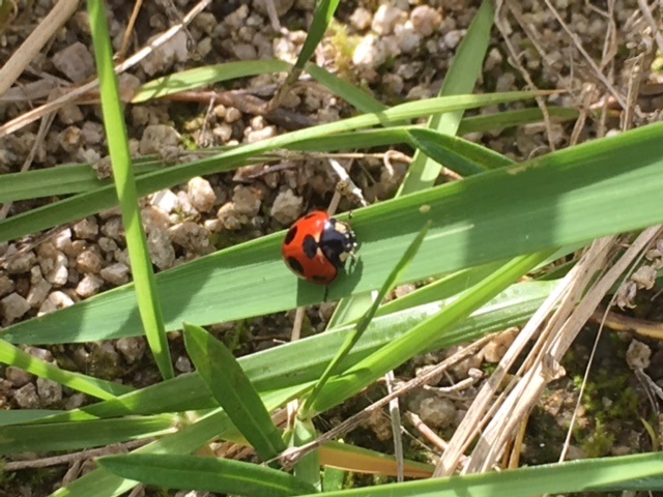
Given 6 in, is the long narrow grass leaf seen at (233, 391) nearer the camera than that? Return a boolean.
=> true
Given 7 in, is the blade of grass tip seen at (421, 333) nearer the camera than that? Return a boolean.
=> true
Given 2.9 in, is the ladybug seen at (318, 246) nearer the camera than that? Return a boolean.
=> false
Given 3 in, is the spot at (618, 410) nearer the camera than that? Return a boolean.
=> false
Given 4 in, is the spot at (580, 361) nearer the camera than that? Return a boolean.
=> false
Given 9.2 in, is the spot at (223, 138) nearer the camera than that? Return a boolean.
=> true
